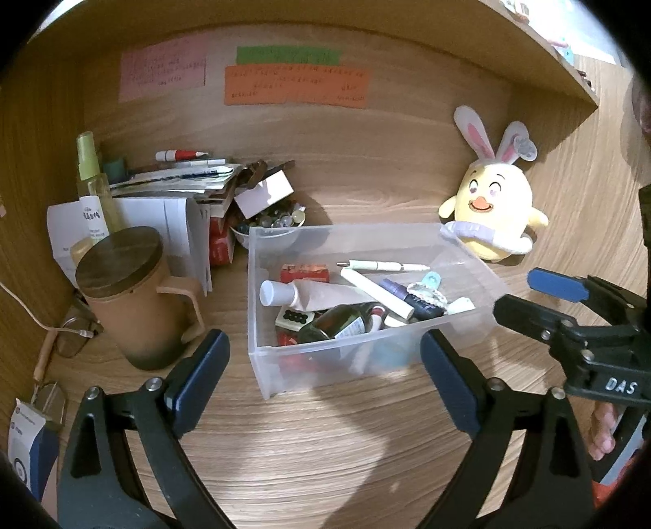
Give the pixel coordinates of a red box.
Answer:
(304, 273)

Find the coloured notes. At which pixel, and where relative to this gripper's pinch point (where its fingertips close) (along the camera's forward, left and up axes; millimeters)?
[295,86], offset (159, 43, 287)

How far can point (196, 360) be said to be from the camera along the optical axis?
82mm

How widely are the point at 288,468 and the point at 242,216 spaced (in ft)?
0.958

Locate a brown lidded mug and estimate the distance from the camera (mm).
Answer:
(134,301), 145 mm

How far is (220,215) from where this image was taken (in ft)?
0.902

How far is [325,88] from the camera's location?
0.300 metres

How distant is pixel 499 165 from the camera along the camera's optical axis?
0.323 metres

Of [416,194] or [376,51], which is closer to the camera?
[376,51]

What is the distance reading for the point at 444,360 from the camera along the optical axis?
0.087 m

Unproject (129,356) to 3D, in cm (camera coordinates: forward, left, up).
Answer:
(16.9, 18.3, -8.7)

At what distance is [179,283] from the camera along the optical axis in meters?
0.172

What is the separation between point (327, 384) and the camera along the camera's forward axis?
0.679 ft

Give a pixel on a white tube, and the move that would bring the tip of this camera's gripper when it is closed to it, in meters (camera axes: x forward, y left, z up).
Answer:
[309, 294], offset (0.101, 0.014, 0.006)

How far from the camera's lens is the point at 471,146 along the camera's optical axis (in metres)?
0.370

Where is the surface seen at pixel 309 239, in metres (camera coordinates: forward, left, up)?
(0.289, 0.019, 0.028)

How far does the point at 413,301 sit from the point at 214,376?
226mm

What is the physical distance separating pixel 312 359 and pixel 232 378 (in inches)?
3.73

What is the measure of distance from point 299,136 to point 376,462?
1.320 feet

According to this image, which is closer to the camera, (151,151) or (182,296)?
(182,296)

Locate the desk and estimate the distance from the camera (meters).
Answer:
[326, 447], 0.159 meters

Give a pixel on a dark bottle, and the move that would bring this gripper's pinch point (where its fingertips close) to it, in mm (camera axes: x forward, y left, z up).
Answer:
(337, 323), offset (71, -10, -15)

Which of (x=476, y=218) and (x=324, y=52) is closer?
(x=324, y=52)
